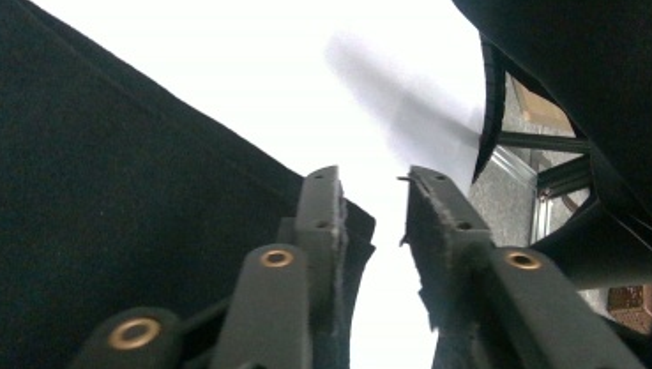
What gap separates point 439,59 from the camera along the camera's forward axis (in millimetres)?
252

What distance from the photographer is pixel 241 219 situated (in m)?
0.153

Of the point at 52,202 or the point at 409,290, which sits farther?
the point at 409,290

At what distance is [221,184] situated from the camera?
0.504 feet

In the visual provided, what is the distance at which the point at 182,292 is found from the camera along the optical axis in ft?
0.440

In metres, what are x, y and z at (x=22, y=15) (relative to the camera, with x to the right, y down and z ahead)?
(-0.110, -0.061, 0.141)

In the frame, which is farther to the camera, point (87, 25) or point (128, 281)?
point (87, 25)

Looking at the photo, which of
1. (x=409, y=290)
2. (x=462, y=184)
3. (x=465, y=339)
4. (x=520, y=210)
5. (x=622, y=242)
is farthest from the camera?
(x=520, y=210)

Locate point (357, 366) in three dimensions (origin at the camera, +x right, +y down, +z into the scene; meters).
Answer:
(0.013, 0.075, 0.160)

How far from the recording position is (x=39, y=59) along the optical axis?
5.44 inches

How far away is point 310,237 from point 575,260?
305mm

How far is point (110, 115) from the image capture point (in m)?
0.143

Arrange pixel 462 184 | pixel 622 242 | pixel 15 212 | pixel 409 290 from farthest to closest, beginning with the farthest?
pixel 622 242 → pixel 462 184 → pixel 409 290 → pixel 15 212

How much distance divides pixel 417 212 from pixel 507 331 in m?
0.043

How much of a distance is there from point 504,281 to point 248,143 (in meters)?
0.126

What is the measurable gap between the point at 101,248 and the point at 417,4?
241 millimetres

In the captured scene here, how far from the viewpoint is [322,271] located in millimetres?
75

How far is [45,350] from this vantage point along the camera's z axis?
0.114m

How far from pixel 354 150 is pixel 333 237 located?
0.398ft

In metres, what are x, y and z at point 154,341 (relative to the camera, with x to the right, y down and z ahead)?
(-0.024, 0.022, 0.055)

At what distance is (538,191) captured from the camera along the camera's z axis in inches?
55.77

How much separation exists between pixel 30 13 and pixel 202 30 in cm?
6.2

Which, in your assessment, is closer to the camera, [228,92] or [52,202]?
[52,202]
